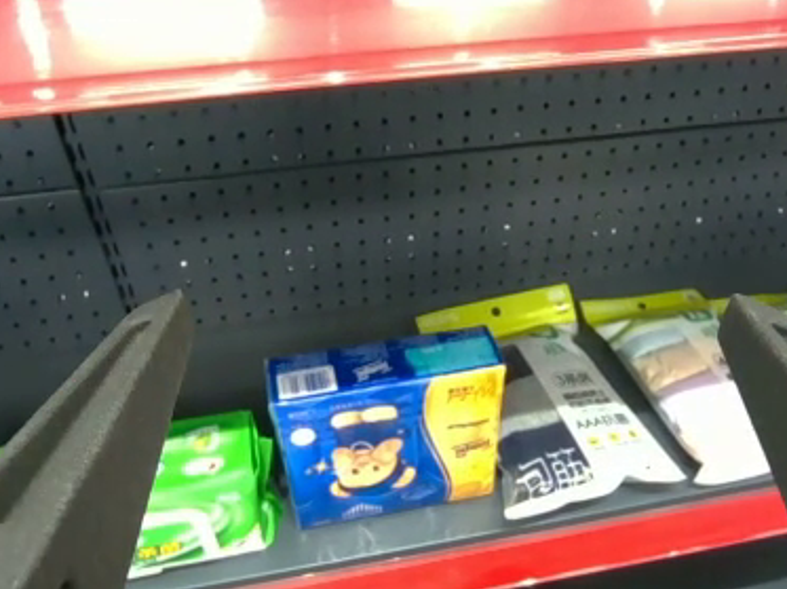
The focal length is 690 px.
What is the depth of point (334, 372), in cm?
47.0
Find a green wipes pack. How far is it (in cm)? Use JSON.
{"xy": [214, 505], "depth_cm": 46.5}
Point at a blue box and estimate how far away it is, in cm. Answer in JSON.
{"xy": [382, 408], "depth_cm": 46.8}
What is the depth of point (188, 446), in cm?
47.8
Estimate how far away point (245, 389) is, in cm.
68.1
